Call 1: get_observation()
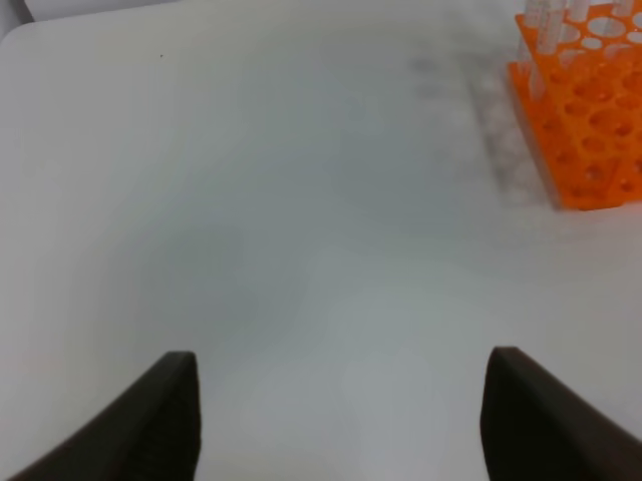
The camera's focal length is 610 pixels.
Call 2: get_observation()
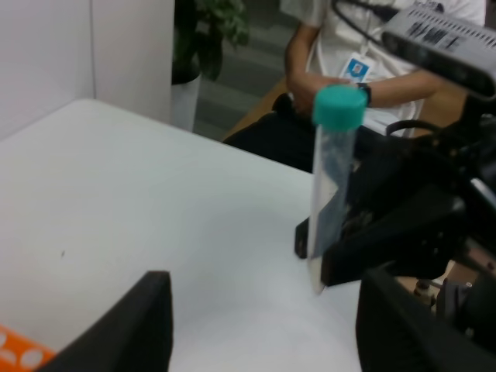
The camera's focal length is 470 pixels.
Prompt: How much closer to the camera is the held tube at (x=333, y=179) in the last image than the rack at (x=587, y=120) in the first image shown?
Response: 13.1 centimetres

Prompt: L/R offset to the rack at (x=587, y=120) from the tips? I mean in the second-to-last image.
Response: Right 14.4 centimetres

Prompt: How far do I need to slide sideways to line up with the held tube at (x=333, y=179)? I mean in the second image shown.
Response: Right 3.4 centimetres

